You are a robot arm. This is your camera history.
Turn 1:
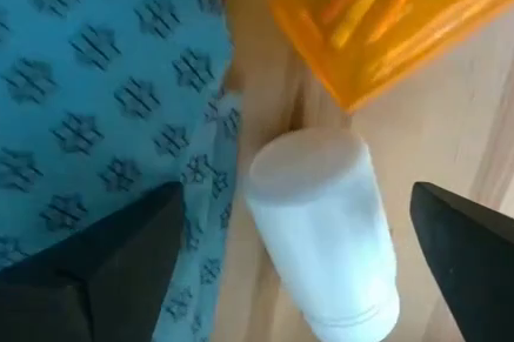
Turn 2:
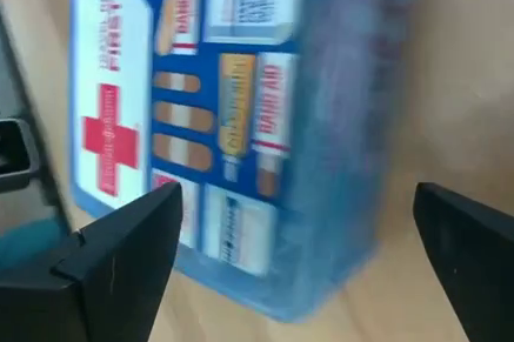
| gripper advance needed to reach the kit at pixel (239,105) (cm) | 1.1 |
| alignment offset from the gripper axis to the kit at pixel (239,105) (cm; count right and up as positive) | -2.0, 2.6 |
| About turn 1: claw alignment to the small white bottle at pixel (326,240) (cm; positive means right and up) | 0.4, -0.5 |
